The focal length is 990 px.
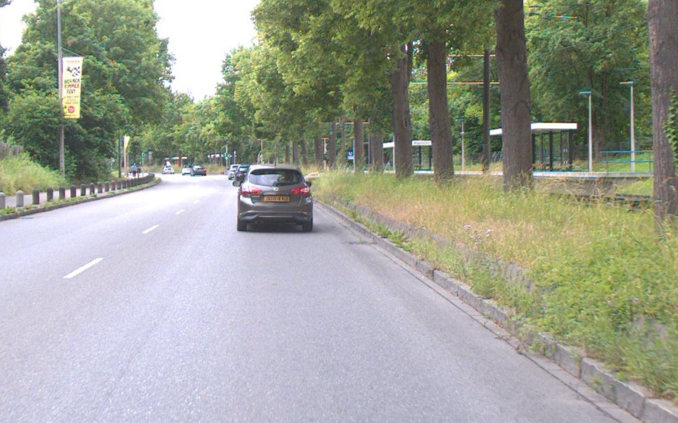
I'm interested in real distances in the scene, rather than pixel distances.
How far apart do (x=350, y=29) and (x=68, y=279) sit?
15831mm

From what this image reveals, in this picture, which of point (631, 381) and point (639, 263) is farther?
point (639, 263)

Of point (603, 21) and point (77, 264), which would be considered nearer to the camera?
point (77, 264)

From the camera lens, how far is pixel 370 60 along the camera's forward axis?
28.0 metres

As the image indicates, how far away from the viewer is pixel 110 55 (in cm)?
7719

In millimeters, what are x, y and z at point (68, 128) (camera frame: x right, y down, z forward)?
(-16989, -4967, 61007)

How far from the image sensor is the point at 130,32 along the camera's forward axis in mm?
77990

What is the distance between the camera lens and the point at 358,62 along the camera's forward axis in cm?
2634

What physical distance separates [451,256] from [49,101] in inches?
2009

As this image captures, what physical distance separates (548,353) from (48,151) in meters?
54.8

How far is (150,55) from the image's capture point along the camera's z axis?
7790cm

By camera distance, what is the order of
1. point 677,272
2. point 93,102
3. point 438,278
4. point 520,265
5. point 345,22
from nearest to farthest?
1. point 677,272
2. point 520,265
3. point 438,278
4. point 345,22
5. point 93,102

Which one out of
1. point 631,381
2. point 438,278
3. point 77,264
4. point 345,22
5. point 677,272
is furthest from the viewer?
point 345,22

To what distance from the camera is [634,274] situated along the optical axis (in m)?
8.43

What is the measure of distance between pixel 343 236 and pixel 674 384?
615 inches

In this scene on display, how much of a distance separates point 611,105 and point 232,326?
55641mm

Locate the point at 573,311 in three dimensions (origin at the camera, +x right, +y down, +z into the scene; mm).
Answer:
(1911, 779, 8252)

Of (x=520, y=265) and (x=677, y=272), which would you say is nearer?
(x=677, y=272)

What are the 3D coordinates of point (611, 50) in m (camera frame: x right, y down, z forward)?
(15.92, -8.99, 58.45)

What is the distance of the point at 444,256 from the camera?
1358cm

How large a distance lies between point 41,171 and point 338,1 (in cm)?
3499

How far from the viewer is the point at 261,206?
21767 mm

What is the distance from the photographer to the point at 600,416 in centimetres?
629
